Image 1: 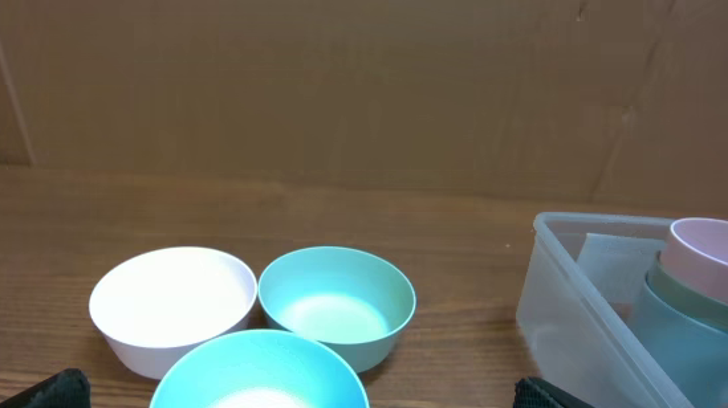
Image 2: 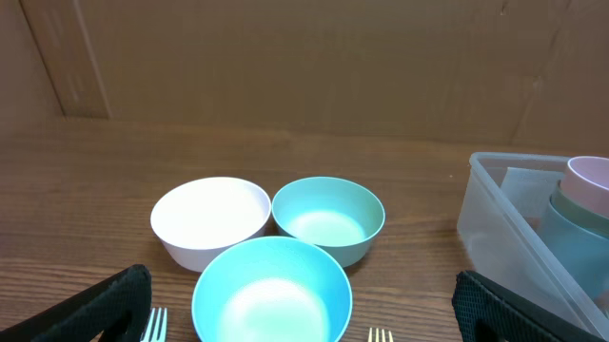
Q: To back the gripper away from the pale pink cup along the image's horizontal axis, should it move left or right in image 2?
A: Left
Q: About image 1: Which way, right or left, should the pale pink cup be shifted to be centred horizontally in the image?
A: Left
